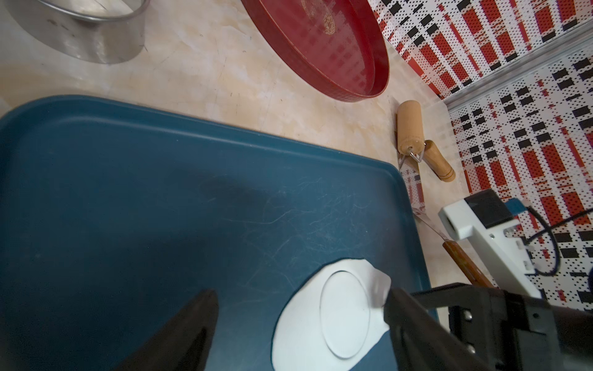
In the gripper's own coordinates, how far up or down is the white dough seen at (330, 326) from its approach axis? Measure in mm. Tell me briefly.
Move 92mm down.
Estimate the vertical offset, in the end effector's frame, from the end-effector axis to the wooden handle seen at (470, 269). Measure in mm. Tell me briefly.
Go 123mm down.
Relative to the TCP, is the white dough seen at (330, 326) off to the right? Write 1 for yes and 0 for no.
1
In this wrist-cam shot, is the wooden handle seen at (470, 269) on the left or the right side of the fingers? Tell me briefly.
Confirmed: right.
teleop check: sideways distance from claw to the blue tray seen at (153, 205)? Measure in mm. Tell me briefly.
From here, 90mm to the left.
